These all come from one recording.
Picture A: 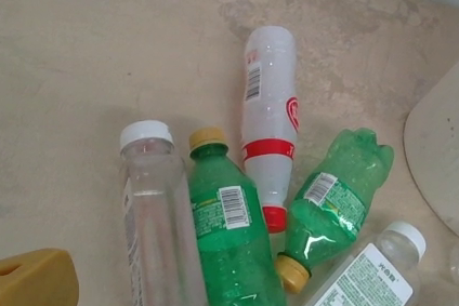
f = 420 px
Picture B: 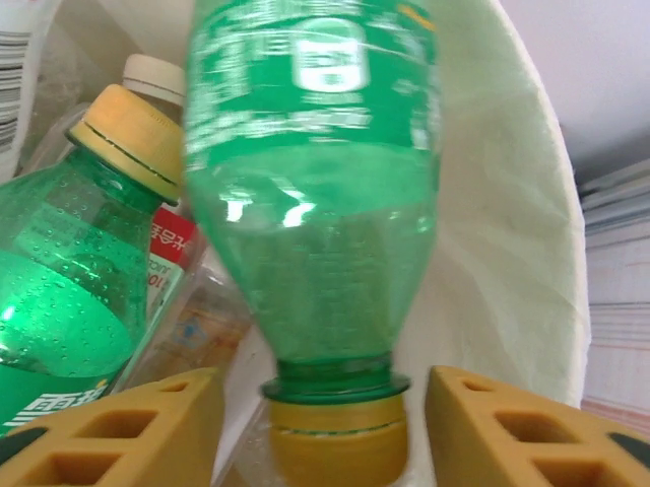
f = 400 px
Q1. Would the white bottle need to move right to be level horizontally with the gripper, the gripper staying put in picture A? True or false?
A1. True

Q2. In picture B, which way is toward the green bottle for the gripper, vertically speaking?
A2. Up

